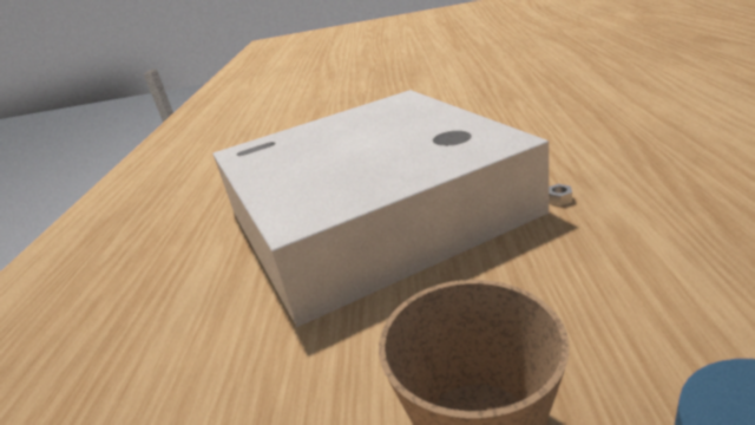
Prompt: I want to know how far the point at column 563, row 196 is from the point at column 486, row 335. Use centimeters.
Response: roughly 13.2 cm

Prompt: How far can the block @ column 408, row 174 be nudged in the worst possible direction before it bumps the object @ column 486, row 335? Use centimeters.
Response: roughly 6.2 cm

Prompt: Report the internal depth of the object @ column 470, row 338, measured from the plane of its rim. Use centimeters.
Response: roughly 4.0 cm

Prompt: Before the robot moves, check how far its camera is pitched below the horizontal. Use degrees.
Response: roughly 29°

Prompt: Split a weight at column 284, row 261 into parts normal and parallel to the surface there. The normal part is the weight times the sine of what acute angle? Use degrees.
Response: roughly 0°

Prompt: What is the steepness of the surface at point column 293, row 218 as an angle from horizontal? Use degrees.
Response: roughly 0°

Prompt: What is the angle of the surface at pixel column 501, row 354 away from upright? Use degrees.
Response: roughly 12°

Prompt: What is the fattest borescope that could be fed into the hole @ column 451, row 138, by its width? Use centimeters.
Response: roughly 2.2 cm

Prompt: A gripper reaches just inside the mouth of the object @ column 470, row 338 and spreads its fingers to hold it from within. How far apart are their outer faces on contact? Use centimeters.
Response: roughly 5.1 cm

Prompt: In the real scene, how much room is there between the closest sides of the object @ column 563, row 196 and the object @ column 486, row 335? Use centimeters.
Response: roughly 12.8 cm

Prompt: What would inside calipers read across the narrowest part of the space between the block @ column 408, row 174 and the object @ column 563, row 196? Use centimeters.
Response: roughly 0.6 cm

